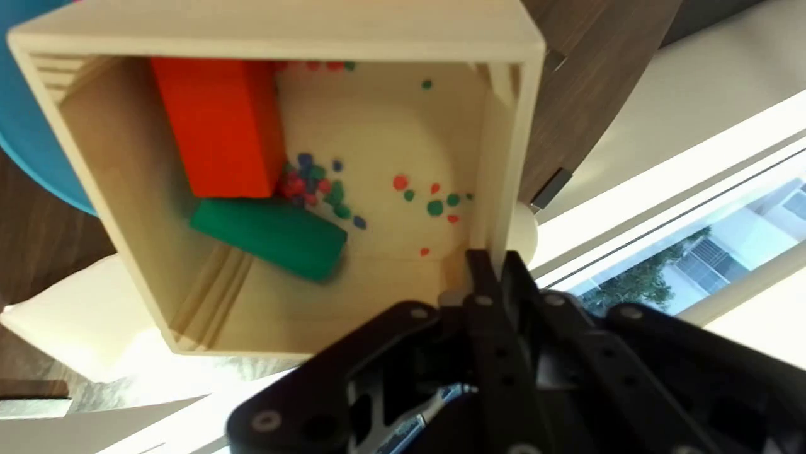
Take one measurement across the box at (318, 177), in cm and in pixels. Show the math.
Real size ≈ 13.3 cm
Edge pixels: (79, 177), (519, 177)
Size in pixels = 519 - 79 = 440 px
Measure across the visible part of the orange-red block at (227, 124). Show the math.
Real size ≈ 4.3 cm
Edge pixels: (173, 133), (279, 116)
Size in pixels = √((279 - 173)² + (133 - 116)²) = 107 px
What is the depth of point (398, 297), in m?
0.229
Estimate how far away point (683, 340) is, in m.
0.109
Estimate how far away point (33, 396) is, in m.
0.390
